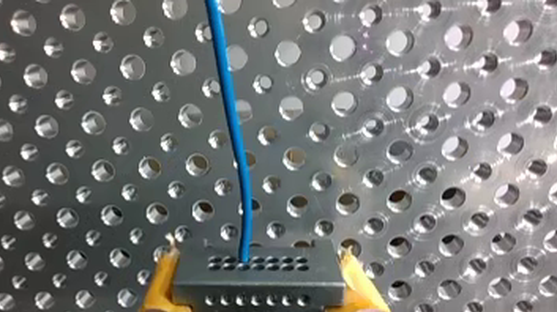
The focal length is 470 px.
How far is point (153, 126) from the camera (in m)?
0.191
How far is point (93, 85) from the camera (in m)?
0.188
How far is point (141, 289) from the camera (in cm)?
21.5
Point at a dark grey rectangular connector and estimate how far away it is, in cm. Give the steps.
Location: (283, 287)
Edge pixels: (173, 287), (343, 278)
Span in pixels = √((343 − 173)² + (287 − 278)²) = 170 px
True span ≈ 4.1 cm
Depth = focal length × true span ÷ span in pixels = 470 × 4.1 ÷ 170 = 11.3 cm
